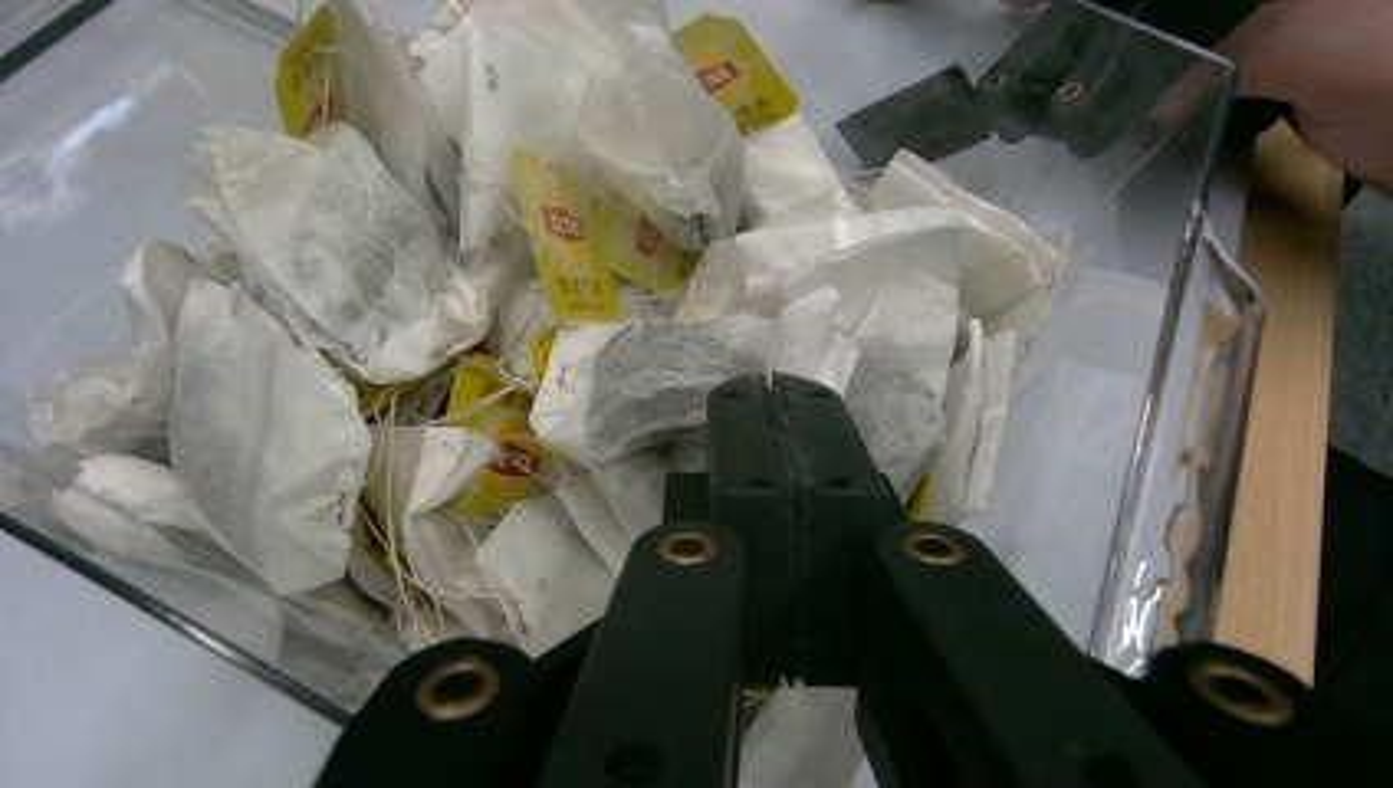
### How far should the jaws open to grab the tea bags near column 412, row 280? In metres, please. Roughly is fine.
roughly 0.03 metres

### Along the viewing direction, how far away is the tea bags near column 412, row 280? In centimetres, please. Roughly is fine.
It's roughly 13 centimetres from the lens.

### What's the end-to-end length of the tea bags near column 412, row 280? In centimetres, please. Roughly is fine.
I'd guess 5 centimetres.

